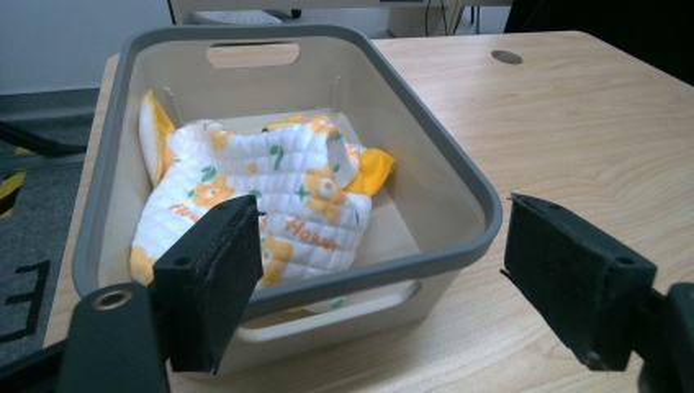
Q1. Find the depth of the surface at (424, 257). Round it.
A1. 0.15 m

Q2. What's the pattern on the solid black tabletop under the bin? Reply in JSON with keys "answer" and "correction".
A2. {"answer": null, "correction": "The tabletop isn't black, it's a light wood-grain surface."}

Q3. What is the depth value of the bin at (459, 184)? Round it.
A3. 0.21 m

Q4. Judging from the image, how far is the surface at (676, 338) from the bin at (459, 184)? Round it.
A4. 0.16 m

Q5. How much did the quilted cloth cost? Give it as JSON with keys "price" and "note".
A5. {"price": null, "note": "Can't tell the price from the photo."}

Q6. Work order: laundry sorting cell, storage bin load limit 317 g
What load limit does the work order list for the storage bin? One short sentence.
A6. The work order lists a load limit of 317 g.

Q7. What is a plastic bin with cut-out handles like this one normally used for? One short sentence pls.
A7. It's normally used for storing and carrying loose items.

